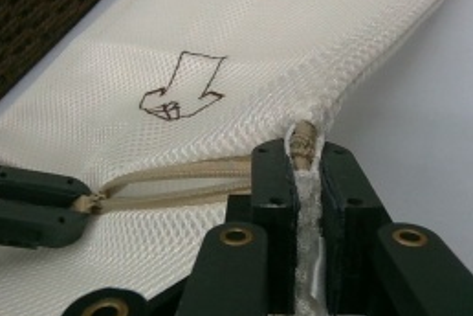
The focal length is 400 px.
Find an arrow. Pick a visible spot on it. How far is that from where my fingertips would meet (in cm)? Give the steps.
Where the fingertips would meet: at (294, 171), depth ≈ 11.2 cm
Arrow: at (182, 98), depth ≈ 24.6 cm
Ahead = object depth − fingertip depth = 24.6 − 11.2 = 13.4 cm
Right of the fingertips ≈ -5.9 cm
Down from the fingertips ≈ -3.7 cm
Total distance = √(ahead² + right² + down²) = √(13.4² + (-5.9)² + (-3.7)²) = 15.1 cm
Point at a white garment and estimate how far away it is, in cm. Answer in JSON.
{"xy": [263, 15], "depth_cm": 28.0}
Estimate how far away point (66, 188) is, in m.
0.20
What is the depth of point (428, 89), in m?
0.20
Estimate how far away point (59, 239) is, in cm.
18.9
